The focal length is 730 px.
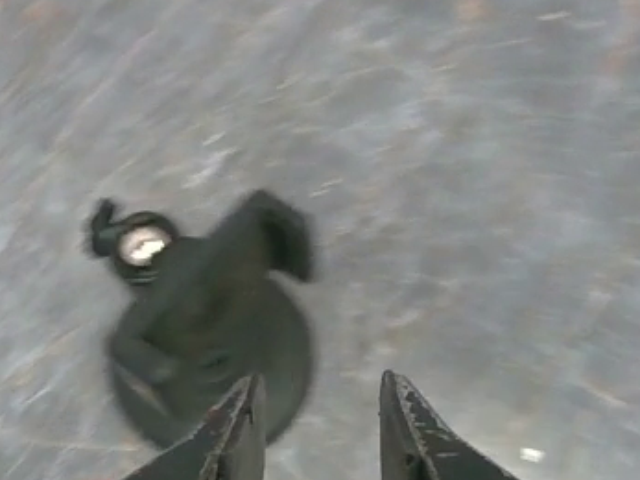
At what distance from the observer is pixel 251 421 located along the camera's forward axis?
124mm

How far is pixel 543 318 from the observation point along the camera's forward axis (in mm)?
413

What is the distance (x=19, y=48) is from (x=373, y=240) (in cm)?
25.9

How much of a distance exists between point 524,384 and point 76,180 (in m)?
0.289

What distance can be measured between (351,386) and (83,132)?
227mm

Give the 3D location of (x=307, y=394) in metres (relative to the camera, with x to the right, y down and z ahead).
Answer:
(-0.007, 0.085, 0.394)

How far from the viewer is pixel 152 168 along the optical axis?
0.445m

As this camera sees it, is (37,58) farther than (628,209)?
Yes

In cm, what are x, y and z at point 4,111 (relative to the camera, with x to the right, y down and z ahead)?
(-19.5, -7.9, 45.8)

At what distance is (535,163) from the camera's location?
17.71 inches

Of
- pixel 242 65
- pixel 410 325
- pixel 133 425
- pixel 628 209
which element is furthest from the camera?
pixel 242 65

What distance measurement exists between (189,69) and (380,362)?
0.223 meters

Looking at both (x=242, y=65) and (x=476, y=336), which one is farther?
(x=242, y=65)

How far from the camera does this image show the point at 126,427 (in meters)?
0.387

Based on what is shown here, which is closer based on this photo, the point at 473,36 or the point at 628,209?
the point at 628,209

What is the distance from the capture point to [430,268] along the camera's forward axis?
42.3 centimetres

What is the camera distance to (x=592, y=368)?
1.319 feet

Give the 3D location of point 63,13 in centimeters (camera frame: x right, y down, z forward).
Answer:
(-16.7, -14.6, 48.6)

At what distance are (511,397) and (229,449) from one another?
0.322 metres

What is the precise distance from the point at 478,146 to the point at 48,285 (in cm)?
27.0

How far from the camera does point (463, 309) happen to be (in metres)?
0.415

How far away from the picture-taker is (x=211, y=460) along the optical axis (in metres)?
0.098

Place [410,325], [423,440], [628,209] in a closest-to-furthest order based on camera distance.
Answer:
[423,440] → [410,325] → [628,209]
